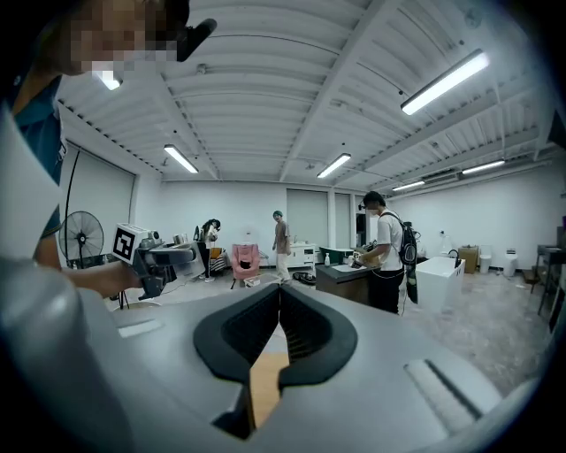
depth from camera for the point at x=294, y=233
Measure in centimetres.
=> Around 441.8 cm.
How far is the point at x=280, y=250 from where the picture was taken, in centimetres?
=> Around 281.7 cm.
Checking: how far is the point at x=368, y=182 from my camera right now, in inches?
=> Around 171.7 in.
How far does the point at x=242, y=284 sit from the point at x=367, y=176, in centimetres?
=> Around 477.2 cm.
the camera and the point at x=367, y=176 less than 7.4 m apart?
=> Yes.
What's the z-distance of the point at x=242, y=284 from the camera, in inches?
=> Around 109.1 in.
